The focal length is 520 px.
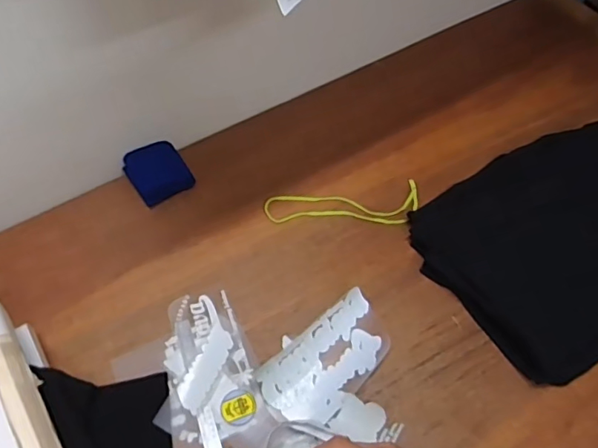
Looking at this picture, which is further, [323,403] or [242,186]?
[242,186]

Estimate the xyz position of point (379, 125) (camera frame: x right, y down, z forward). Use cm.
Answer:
(18.1, -22.1, 115.8)

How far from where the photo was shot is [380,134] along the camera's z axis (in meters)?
1.142

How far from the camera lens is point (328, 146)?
1.113 metres

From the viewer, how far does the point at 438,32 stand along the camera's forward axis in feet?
4.706

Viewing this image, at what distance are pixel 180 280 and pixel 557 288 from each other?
0.659 metres

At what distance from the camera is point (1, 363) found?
66.6cm

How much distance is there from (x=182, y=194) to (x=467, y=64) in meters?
0.824

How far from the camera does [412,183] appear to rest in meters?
1.063

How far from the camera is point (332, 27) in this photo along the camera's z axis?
1.091 m

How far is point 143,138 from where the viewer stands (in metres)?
1.043

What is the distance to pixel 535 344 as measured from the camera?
0.852 m

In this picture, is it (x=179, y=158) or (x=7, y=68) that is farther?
(x=179, y=158)

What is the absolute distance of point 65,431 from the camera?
68.5cm

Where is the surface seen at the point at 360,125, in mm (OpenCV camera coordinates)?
(136, -219, 1148)

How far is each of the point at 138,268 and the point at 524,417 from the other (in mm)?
703

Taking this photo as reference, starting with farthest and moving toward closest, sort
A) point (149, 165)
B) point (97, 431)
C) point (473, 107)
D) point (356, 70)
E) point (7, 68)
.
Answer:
point (356, 70)
point (473, 107)
point (149, 165)
point (7, 68)
point (97, 431)

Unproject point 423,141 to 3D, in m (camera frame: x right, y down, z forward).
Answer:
(0.278, -0.185, 1.152)

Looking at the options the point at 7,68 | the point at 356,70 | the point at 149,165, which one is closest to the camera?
the point at 7,68

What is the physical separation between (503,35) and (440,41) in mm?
186

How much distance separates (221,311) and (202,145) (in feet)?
1.227

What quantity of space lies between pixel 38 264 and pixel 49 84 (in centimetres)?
32.5
